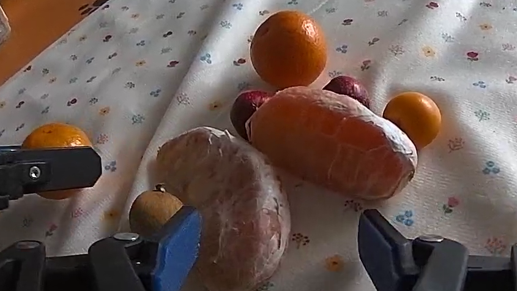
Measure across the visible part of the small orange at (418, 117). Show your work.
Physical span ≈ 2.5 cm
Edge pixels: (395, 96), (437, 134)
Span in pixels = sqrt((437 - 395)^2 + (134 - 96)^2) = 57 px
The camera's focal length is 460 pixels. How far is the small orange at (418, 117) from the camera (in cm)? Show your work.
Depth = focal length * physical span / span in pixels = 460 * 2.5 / 57 = 20.2 cm
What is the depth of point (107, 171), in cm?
22.7
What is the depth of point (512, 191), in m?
0.16
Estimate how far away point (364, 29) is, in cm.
27.6
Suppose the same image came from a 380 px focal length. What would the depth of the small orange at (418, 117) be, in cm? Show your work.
Depth = focal length * physical span / span in pixels = 380 * 2.5 / 57 = 16.7 cm
